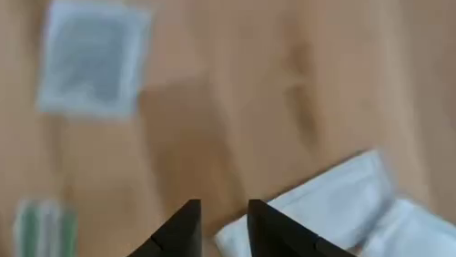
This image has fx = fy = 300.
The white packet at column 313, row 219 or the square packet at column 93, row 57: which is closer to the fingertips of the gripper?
The white packet
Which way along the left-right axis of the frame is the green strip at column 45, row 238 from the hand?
Left
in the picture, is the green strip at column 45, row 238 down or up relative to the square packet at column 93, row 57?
Down
